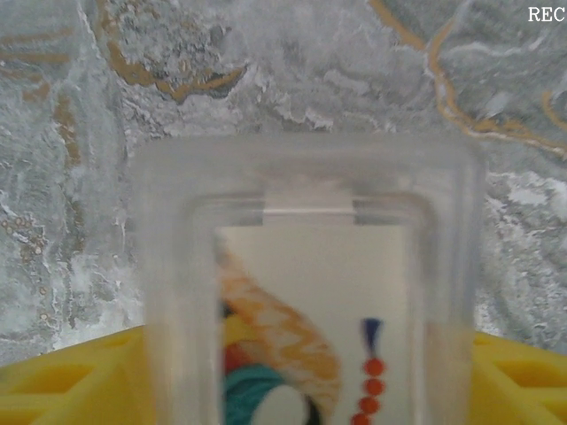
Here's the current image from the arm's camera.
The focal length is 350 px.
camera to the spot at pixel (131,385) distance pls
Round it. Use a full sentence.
The spot at pixel (131,385) is at a depth of 0.07 metres.
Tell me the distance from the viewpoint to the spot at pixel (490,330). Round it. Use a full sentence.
The spot at pixel (490,330) lies at roughly 0.11 metres from the camera.
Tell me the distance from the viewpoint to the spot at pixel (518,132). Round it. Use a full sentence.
The range from the camera to the spot at pixel (518,132) is 0.10 metres.
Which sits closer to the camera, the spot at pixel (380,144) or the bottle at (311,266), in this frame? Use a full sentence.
Between the spot at pixel (380,144) and the bottle at (311,266), the one closer to the camera is the bottle at (311,266).
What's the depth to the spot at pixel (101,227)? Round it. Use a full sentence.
Relative to the camera, the spot at pixel (101,227) sits at a depth of 0.12 metres.
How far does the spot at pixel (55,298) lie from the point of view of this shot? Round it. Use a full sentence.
From the viewpoint of this photo, the spot at pixel (55,298) is 0.12 metres away.
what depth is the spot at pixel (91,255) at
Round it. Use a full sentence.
Seen from the camera, the spot at pixel (91,255) lies at a depth of 0.12 metres.
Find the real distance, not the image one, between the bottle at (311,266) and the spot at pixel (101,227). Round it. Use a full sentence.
The bottle at (311,266) and the spot at pixel (101,227) are 0.08 metres apart.
